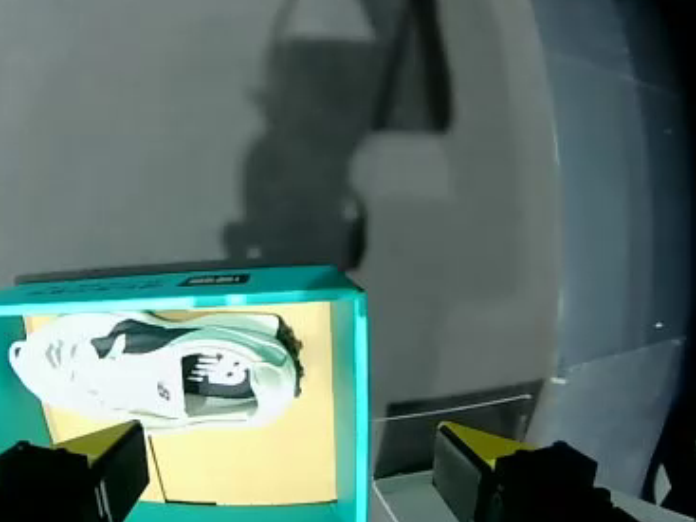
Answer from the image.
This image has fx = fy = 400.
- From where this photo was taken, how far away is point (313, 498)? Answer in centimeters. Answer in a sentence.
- In this image, the depth of point (313, 498) is roughly 41.7 cm.
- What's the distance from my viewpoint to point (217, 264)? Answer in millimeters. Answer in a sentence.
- In this image, the depth of point (217, 264) is roughly 384 mm.
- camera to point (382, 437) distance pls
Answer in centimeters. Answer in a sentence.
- From the lens, point (382, 437) is about 43.2 cm away.
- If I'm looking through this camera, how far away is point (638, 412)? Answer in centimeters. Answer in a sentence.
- The camera sees point (638, 412) at a depth of 149.4 cm.
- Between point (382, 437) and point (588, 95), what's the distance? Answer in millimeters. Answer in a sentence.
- A straight line from point (382, 437) to point (588, 95) would be 1498 mm long.
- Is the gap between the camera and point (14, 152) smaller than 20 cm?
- Nope.
